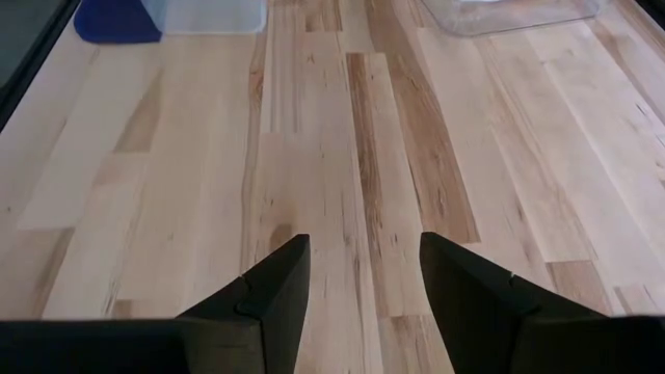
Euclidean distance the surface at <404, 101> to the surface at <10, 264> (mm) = 343
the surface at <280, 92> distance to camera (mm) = 337
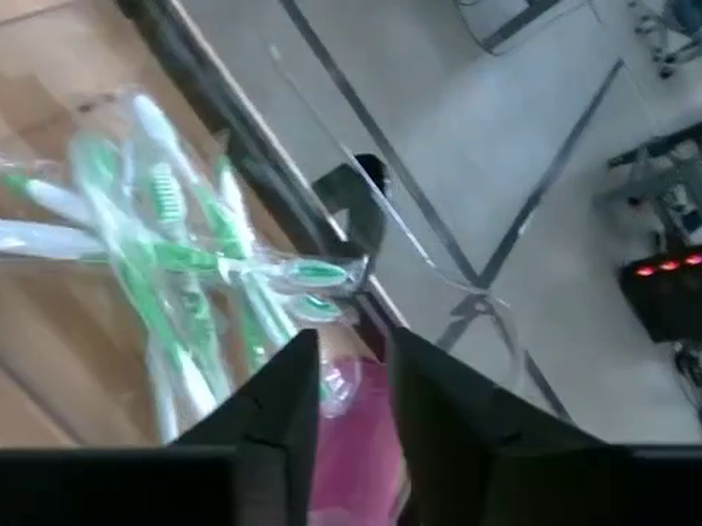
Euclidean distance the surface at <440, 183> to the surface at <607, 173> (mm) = 1928
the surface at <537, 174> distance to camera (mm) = 2687
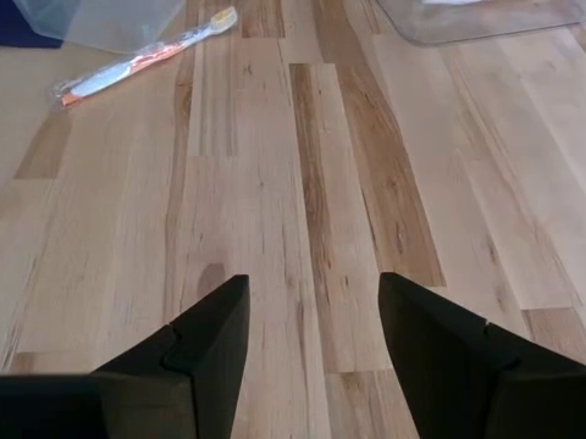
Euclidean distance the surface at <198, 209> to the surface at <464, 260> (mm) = 188
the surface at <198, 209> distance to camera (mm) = 281
